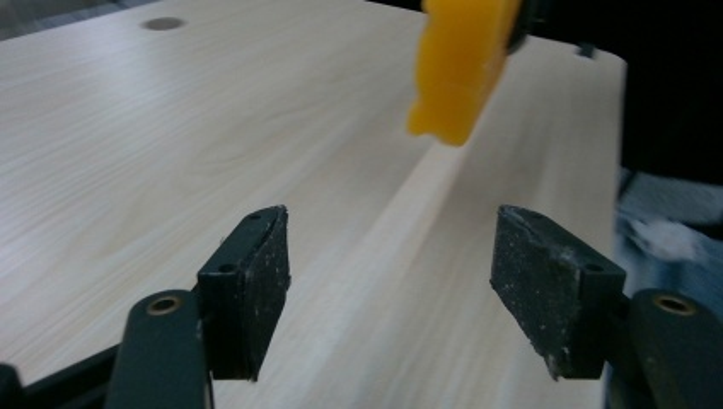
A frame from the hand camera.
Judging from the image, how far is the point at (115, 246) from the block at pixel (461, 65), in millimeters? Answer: Straight line: 198 mm.
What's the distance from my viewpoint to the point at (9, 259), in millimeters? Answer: Approximately 188 mm.
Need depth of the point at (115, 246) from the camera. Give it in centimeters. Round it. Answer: Depth: 20 cm.
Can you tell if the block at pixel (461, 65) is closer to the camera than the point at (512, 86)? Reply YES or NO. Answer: YES
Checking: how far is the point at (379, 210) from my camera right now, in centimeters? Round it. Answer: It's roughly 24 cm from the lens.
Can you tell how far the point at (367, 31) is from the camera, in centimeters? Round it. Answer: The point at (367, 31) sits about 50 cm away.
